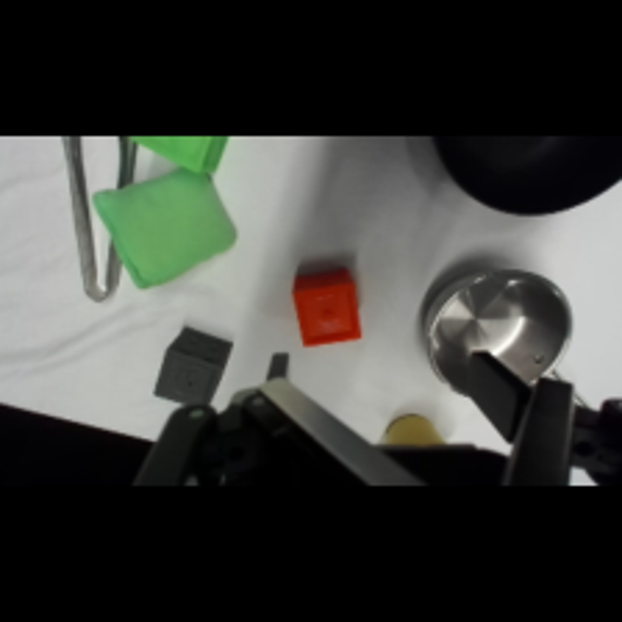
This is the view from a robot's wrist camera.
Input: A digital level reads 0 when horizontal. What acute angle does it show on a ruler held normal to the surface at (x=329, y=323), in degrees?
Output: 88 deg
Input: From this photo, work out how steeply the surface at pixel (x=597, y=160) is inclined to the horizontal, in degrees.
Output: 70 deg
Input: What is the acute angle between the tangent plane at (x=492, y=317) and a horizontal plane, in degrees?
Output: 2 deg
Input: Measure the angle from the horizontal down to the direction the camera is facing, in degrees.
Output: 69 deg
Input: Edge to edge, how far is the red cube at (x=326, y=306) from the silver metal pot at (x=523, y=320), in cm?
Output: 6 centimeters
